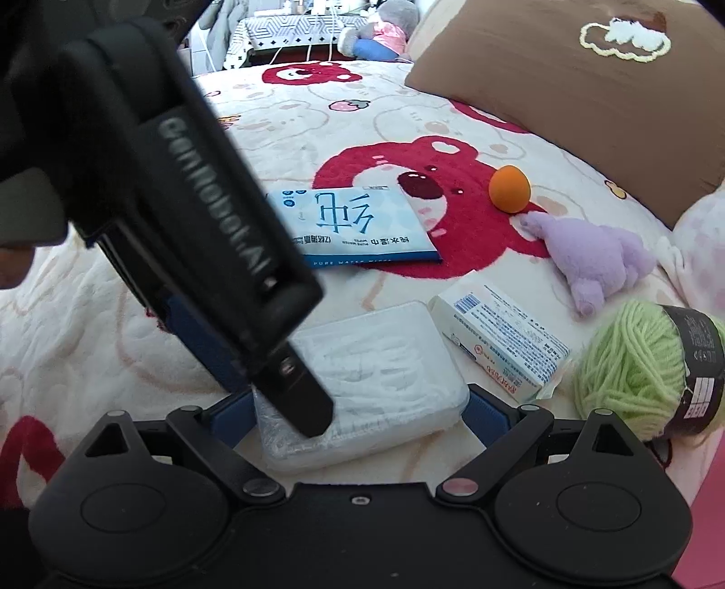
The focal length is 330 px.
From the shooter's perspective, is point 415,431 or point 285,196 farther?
point 285,196

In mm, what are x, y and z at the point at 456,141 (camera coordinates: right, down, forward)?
(123, -221, 379)

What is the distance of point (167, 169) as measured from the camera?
0.05 meters

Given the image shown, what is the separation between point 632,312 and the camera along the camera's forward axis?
0.390ft

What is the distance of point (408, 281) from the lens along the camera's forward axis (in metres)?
0.21

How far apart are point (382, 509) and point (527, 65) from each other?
57.5cm

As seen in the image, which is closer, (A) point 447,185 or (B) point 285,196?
(B) point 285,196

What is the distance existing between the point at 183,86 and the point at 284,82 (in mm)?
679

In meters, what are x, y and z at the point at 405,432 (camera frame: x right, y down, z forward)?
(0.018, 0.048, 0.131)

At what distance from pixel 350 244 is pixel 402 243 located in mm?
35

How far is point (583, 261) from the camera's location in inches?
7.83

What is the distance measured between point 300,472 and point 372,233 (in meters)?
0.16

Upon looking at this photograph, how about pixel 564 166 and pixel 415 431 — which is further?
pixel 564 166

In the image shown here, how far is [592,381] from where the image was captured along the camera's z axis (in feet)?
0.42

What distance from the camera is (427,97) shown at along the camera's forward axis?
517 mm

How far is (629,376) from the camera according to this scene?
106 millimetres

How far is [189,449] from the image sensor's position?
0.07 metres

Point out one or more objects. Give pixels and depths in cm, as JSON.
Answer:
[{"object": "orange ball", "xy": [509, 188], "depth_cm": 25.7}, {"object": "brown pillow", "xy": [567, 80], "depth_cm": 31.9}]
